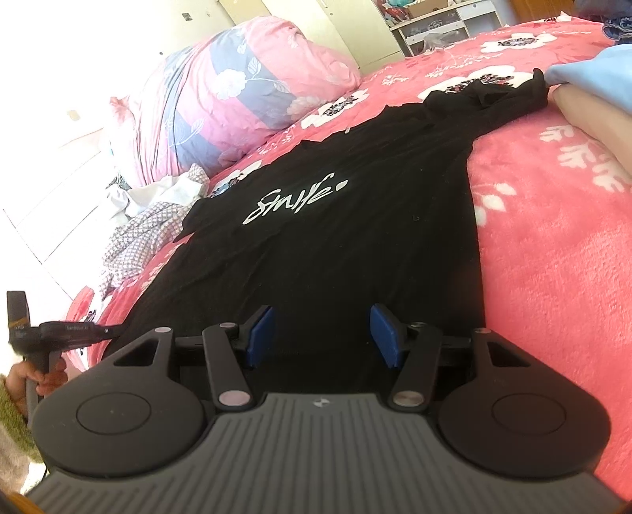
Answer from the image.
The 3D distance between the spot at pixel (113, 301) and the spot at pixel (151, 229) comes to 8 in.
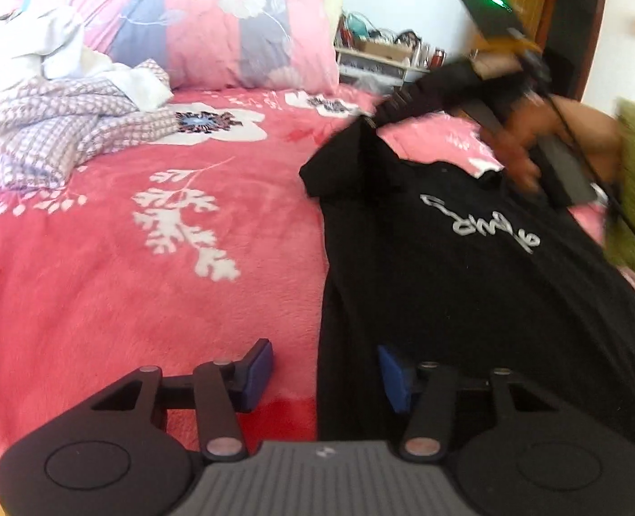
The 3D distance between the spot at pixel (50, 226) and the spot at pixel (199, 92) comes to 24 in.
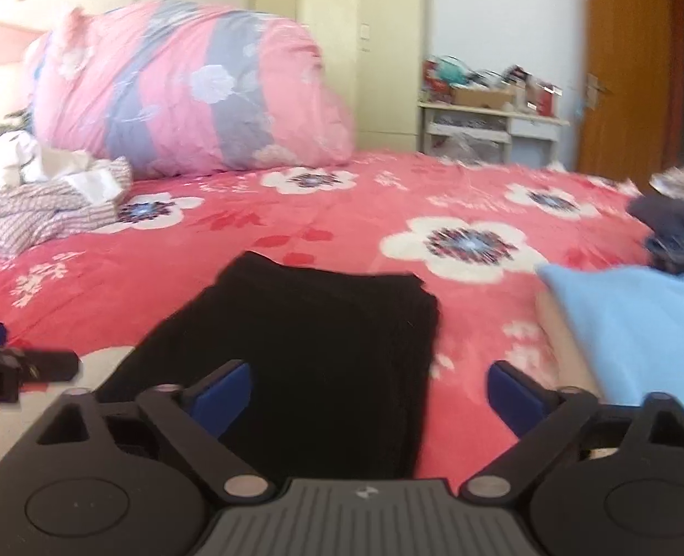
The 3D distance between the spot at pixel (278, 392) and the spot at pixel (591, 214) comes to 31 in.
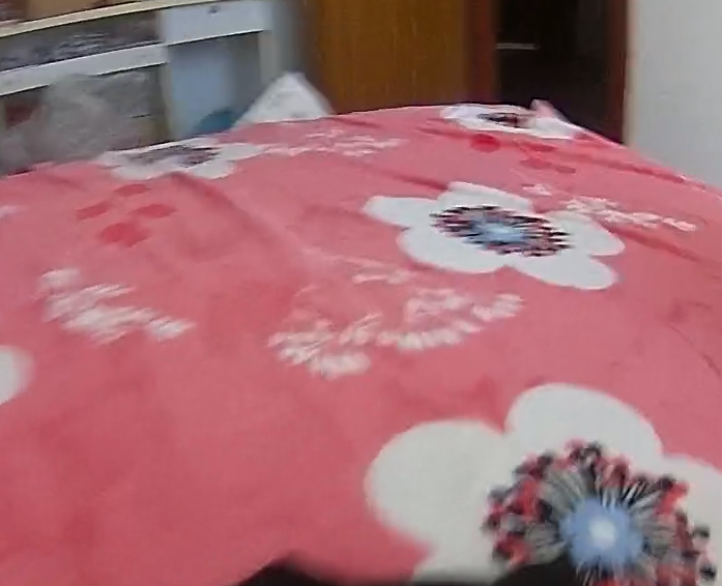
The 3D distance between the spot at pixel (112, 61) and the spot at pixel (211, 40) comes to 11 in.
